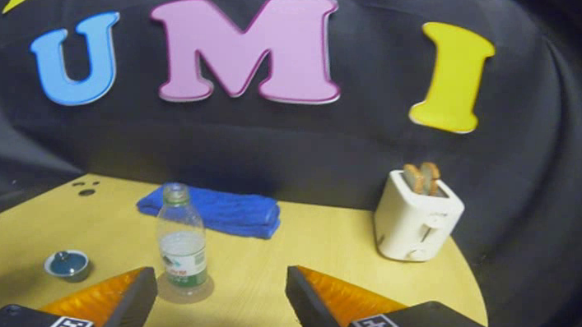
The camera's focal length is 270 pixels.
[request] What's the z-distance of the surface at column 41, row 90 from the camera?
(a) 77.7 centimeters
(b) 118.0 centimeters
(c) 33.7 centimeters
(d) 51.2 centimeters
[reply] d
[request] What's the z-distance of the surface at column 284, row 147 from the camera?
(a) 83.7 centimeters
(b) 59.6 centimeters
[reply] b
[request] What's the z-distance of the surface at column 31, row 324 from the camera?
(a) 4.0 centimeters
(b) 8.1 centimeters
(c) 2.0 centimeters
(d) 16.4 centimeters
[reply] a
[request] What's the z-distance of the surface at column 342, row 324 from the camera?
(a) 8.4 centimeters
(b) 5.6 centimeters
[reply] a
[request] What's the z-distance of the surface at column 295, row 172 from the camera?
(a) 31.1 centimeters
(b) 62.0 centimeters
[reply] b
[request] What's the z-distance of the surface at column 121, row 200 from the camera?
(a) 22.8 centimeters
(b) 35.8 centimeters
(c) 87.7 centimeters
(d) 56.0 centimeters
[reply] d
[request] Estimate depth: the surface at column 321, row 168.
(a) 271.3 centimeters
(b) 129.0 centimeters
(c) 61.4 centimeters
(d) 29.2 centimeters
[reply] c
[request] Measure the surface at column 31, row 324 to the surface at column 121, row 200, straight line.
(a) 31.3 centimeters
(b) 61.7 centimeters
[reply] b
